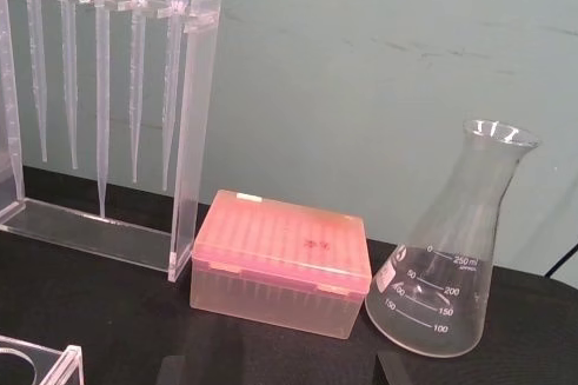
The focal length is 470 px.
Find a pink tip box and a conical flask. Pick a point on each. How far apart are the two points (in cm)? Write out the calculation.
Pink tip box: at (283, 260), depth ~ 29.7 cm
Conical flask: at (450, 263), depth ~ 29.1 cm
Gap across the image ~ 10.5 cm
Depth gap = 29.7 - 29.1 = 0.6 cm
Total distance = sqrt(gap across the image**2 + depth gap**2) = sqrt(10.5**2 + 0.6**2) = 10.5 cm
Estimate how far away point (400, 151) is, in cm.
70.0
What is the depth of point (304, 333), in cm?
31.8
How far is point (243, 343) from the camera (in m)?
0.303
